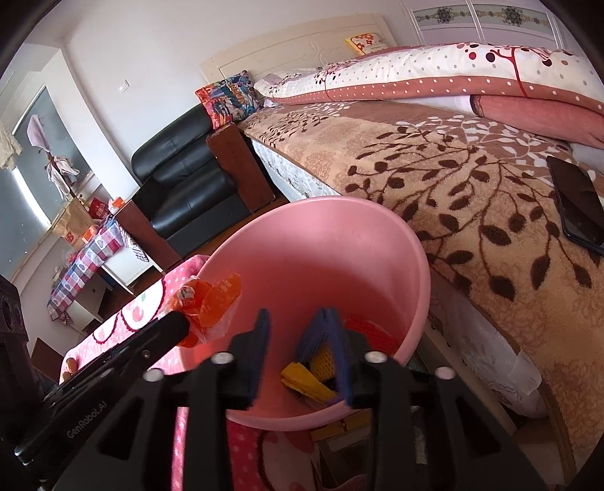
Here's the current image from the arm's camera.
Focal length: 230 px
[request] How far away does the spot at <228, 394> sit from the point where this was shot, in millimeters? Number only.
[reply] 61
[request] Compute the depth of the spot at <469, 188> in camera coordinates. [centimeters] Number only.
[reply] 18.5
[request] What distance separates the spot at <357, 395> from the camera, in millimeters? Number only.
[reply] 64
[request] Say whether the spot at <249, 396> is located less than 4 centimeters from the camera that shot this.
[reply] no
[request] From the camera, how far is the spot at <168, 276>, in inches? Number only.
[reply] 12.1
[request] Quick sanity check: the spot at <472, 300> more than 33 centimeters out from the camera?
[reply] no
